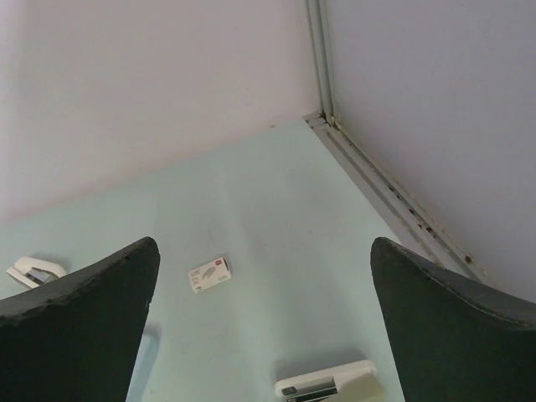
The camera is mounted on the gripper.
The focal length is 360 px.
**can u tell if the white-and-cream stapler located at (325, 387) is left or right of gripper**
Right

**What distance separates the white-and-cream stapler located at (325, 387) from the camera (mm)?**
357 mm

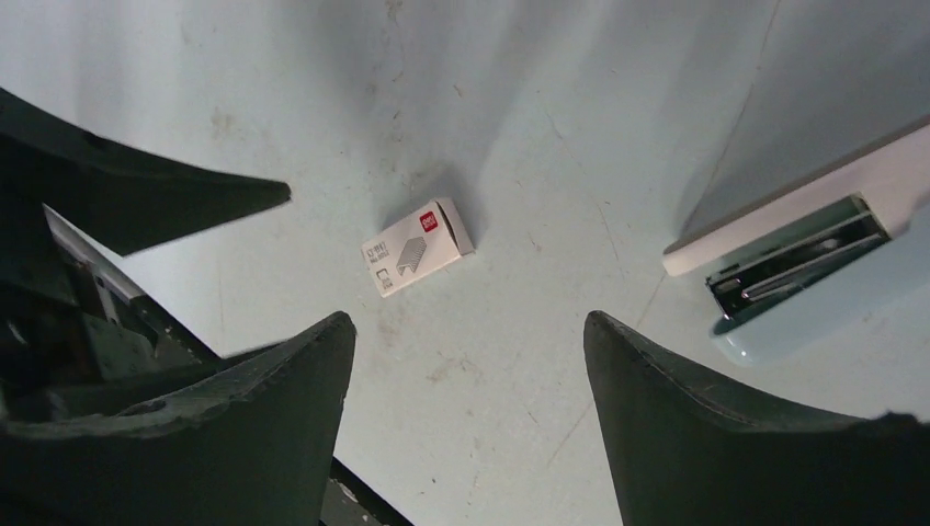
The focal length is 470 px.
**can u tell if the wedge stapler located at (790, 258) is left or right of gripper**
Right

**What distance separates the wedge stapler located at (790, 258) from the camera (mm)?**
156 mm

